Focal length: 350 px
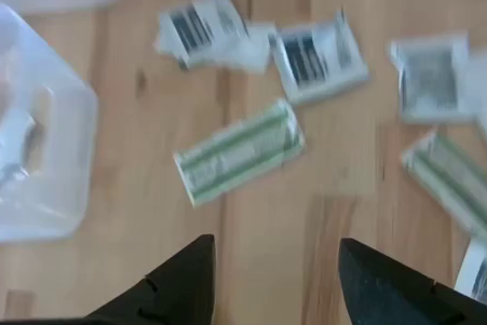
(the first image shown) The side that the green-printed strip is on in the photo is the right.
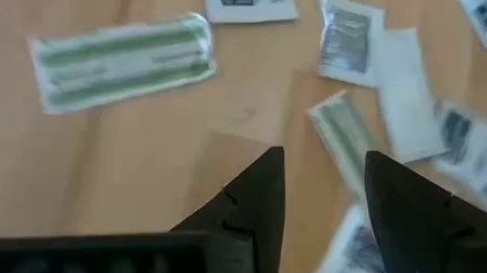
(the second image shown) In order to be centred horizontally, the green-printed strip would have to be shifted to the right.
